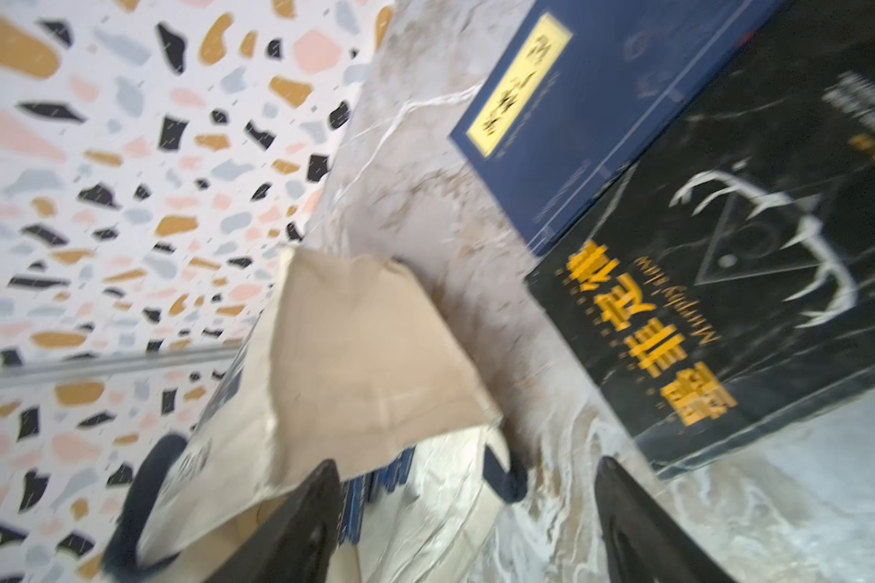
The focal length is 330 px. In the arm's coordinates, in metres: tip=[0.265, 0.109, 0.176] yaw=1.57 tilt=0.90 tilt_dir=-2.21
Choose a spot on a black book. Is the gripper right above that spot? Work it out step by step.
Black book: at (771, 301)
Spot straight below the gripper: (645, 383)
Gap right in the picture ≈ 0.056 m
Gap up in the picture ≈ 0.047 m
Picture right, in the arm's axes = (cos(yaw), sin(yaw)) = (cos(1.57), sin(1.57)) = (0.001, 1.000)
Picture up, in the arm's axes = (-sin(yaw), cos(yaw)) = (-1.000, 0.001)
Move = gap right × picture right + gap up × picture up = 0.056 × (0.001, 1.000) + 0.047 × (-1.000, 0.001) = (-0.047, 0.056) m
Target = tip + move = (0.265, 0.109) + (-0.047, 0.056) = (0.218, 0.165) m
Length of the move = √((-0.047)² + 0.056²) = 0.073 m
Lined up (within 0.02 m)? 0.073 ≥ 0.02, so no
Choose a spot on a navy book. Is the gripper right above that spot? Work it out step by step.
Navy book: at (606, 110)
Spot straight below the gripper: (645, 383)
Gap right in the picture ≈ -0.016 m
Gap up in the picture ≈ 0.155 m
Picture right, in the arm's axes = (cos(yaw), sin(yaw)) = (cos(1.57), sin(1.57)) = (0.001, 1.000)
Picture up, in the arm's axes = (-sin(yaw), cos(yaw)) = (-1.000, 0.001)
Move = gap right × picture right + gap up × picture up = -0.016 × (0.001, 1.000) + 0.155 × (-1.000, 0.001) = (-0.155, -0.016) m
Target = tip + move = (0.265, 0.109) + (-0.155, -0.016) = (0.110, 0.093) m
Length of the move = √((-0.155)² + (-0.016)²) = 0.156 m
Lined up (within 0.02 m)? 0.156 ≥ 0.02, so no
